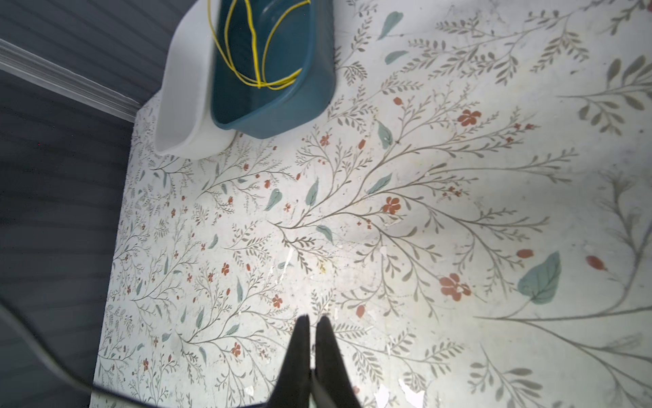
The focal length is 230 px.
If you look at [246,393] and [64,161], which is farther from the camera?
[64,161]

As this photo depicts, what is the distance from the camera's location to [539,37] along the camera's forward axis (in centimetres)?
16.9

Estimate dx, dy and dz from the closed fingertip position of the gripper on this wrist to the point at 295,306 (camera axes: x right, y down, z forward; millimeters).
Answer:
(-20, 58, 154)

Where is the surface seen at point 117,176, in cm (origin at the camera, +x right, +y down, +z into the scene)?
(-56.8, -6.0, 66.1)

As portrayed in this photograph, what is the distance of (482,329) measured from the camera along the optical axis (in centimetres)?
15.9

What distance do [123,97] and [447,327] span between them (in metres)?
0.92

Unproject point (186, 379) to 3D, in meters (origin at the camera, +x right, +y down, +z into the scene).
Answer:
(-0.183, 0.243, 0.328)

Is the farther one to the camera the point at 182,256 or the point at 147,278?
the point at 147,278

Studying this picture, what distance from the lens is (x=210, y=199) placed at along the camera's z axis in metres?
0.38

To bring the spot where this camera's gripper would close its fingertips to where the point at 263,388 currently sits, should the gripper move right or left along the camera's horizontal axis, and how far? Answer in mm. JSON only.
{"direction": "left", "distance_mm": 55}

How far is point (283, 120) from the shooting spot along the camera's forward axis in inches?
10.24

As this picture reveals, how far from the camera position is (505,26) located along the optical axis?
0.18 metres

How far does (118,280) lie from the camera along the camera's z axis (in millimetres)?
528

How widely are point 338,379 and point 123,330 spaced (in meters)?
0.61

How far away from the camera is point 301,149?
0.28m

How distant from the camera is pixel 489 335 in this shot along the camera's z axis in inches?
6.14

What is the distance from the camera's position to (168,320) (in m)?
0.38

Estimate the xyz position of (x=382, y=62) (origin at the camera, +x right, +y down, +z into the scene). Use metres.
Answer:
(0.072, -0.134, 0.240)

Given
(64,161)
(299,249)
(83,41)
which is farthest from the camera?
(64,161)

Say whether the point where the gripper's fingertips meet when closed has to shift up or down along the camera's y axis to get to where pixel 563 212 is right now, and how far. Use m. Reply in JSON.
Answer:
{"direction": "up", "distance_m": 0.042}

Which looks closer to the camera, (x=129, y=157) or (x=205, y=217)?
(x=205, y=217)

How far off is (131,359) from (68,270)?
11.80 inches

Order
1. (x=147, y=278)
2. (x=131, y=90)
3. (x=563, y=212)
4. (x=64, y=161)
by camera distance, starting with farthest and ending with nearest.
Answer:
(x=131, y=90) > (x=64, y=161) > (x=147, y=278) > (x=563, y=212)

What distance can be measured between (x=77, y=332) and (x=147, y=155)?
42.6cm

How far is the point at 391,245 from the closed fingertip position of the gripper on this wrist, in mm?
129

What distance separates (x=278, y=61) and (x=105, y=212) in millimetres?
633

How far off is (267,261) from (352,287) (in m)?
0.12
